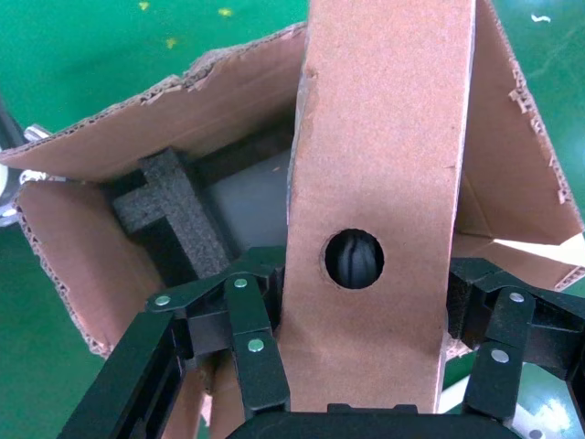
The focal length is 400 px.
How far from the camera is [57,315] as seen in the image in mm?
534

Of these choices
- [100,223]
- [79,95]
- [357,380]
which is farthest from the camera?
[79,95]

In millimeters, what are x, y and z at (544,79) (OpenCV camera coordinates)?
(360, -201, 538)

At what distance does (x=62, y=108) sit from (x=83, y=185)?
151 millimetres

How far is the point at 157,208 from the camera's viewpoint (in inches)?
17.49

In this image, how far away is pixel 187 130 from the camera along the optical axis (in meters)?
0.408

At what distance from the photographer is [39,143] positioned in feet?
0.962

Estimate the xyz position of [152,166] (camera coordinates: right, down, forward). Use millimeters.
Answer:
(-147, -55, 436)

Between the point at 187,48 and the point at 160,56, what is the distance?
0.115ft

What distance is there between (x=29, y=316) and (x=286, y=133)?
1.324 ft

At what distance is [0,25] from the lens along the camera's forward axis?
497mm

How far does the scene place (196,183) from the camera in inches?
19.12

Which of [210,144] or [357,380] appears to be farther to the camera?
[210,144]

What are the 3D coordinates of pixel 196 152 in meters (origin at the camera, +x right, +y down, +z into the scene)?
(-0.115, -0.082, 0.499)

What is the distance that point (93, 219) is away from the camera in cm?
40.6

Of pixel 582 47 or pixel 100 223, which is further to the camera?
pixel 582 47

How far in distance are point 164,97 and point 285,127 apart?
0.844ft

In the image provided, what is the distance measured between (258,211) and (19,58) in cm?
33.3

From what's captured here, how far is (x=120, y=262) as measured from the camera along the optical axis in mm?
414

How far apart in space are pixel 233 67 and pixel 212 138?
0.174 m

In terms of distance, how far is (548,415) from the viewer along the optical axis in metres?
0.568

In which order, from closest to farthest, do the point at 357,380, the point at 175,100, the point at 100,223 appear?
1. the point at 357,380
2. the point at 175,100
3. the point at 100,223

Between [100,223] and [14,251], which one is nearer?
[100,223]
